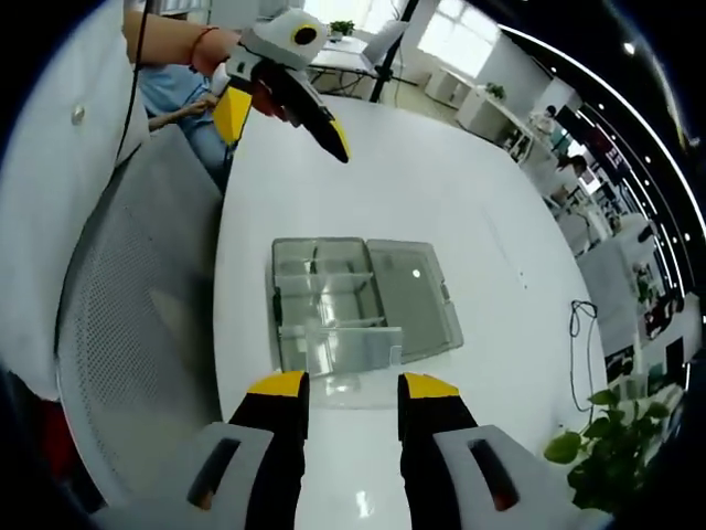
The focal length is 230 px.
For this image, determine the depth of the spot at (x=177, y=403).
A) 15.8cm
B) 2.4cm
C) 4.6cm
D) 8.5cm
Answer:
A
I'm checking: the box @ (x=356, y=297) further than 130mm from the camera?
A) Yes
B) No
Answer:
A
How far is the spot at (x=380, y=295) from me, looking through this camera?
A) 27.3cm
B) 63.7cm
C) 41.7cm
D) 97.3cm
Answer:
A
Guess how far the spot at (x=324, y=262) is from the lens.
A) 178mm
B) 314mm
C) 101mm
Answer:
B
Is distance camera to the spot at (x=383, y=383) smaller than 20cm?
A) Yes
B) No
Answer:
B
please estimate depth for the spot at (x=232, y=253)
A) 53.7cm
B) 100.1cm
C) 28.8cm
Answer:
C
